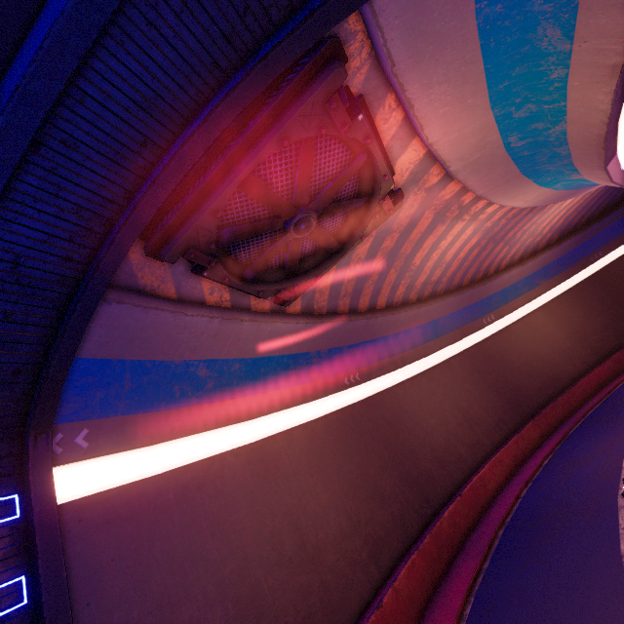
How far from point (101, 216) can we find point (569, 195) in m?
22.4

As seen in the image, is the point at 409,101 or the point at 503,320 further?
the point at 503,320

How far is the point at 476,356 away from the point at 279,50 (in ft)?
82.6

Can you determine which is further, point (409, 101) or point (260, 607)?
point (260, 607)

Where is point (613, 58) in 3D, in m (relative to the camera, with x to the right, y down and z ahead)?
(5.76, -4.83, 5.96)

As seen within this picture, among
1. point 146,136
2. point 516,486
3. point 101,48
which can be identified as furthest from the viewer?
point 516,486

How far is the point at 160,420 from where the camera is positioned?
934 centimetres

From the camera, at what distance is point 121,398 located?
8.50 m

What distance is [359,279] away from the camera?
50.6 feet

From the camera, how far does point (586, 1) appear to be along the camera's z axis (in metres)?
5.24

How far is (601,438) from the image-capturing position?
1597 cm

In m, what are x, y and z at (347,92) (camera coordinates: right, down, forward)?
(0.82, -5.06, 7.18)

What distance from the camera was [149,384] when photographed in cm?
923

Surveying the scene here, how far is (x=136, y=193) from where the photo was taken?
6.24 meters

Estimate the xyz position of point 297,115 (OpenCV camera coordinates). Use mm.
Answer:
(-275, -3825, 6074)

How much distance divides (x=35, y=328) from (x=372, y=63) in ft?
29.6

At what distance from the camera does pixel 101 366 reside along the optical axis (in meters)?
7.98

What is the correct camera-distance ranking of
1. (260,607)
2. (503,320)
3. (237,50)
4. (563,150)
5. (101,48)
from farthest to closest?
(503,320) > (563,150) > (260,607) > (237,50) > (101,48)

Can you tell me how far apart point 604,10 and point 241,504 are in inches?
554

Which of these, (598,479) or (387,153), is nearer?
(387,153)

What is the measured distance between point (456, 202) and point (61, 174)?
45.9ft

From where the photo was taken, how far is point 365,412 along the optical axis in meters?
17.1

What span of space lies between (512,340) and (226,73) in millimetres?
28973
